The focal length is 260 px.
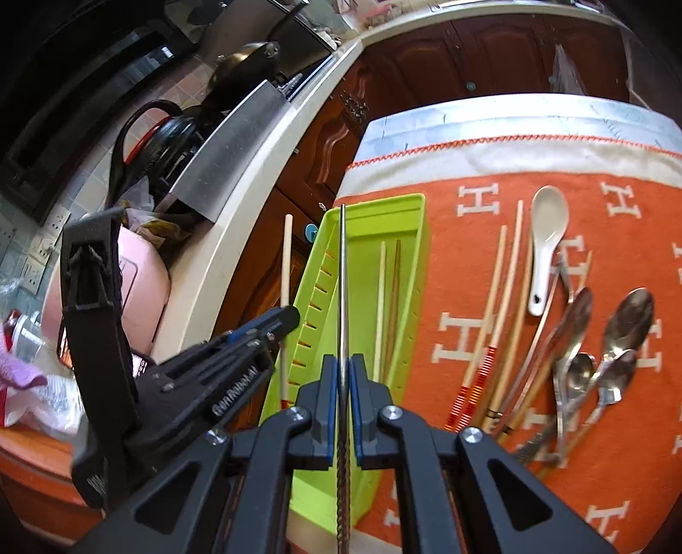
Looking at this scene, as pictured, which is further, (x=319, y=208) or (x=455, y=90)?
(x=455, y=90)

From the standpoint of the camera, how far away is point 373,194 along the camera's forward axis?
1.068 ft

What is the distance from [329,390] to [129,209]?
446mm

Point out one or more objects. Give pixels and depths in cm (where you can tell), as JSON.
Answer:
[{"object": "orange cloth", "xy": [460, 333], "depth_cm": 19.7}, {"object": "white ceramic spoon", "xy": [545, 238], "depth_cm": 17.2}, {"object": "metal chopstick", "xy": [343, 277]}]

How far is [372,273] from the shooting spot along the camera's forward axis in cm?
27.1

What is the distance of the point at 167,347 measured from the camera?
286 mm

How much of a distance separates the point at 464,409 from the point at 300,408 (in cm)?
14.8

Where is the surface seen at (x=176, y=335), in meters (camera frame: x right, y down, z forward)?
(-0.210, 0.054, 0.281)

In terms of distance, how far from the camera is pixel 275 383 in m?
0.224

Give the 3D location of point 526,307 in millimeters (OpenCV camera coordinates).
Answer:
(146, 11, 168)

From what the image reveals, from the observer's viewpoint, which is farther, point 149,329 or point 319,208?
point 319,208

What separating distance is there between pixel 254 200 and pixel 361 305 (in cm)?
22.3

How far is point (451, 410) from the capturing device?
0.575 feet

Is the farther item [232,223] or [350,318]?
[232,223]

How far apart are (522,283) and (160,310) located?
46.4cm

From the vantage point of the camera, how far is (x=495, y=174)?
0.232 meters

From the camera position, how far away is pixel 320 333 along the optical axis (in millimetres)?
271

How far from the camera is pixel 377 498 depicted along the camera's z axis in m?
0.170
